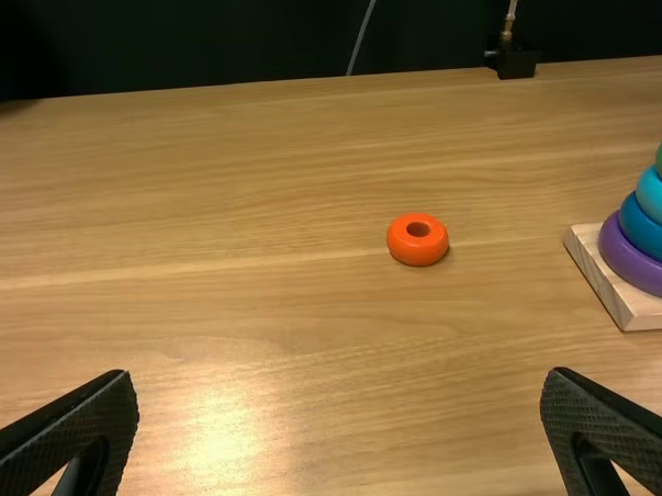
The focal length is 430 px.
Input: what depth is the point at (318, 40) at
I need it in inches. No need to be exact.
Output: ~23 in.
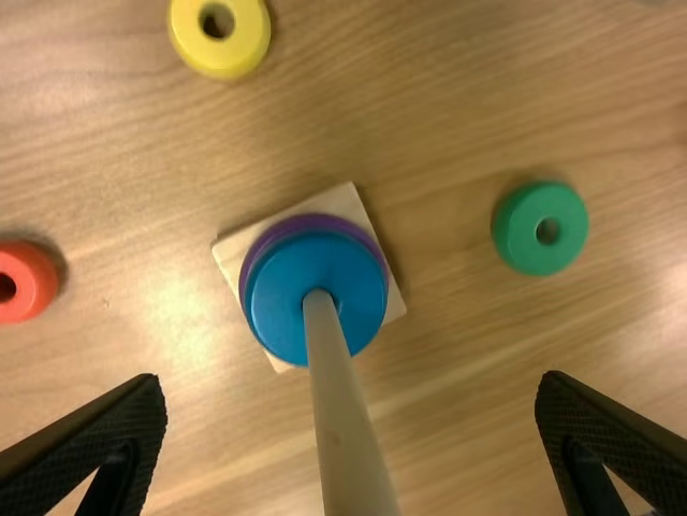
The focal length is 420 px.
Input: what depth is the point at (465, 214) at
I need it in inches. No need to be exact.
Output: ~10 in.
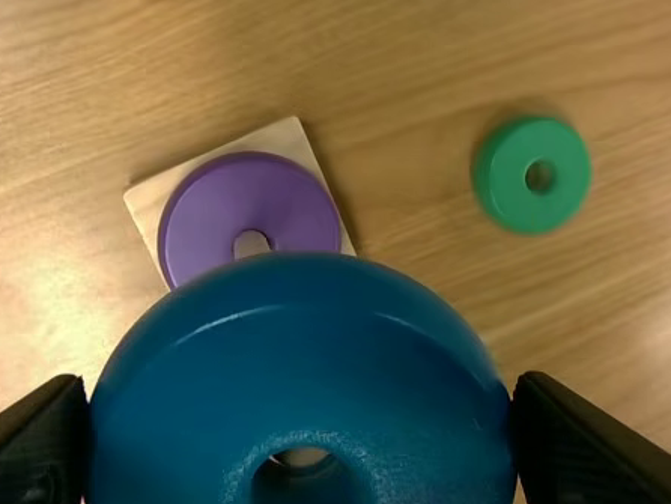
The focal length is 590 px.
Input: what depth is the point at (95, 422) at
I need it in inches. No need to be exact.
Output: ~3 in.
